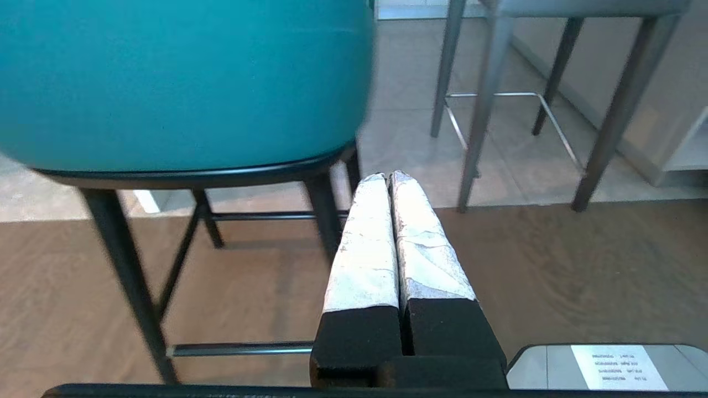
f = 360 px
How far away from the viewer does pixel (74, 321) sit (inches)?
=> around 32.9 inches
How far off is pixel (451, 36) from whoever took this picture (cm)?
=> around 112.7 centimetres
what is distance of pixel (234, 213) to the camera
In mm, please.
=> around 931 millimetres
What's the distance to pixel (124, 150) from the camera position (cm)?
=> around 31.0 centimetres
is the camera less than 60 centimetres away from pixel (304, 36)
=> yes
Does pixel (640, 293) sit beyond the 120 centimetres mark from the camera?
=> no
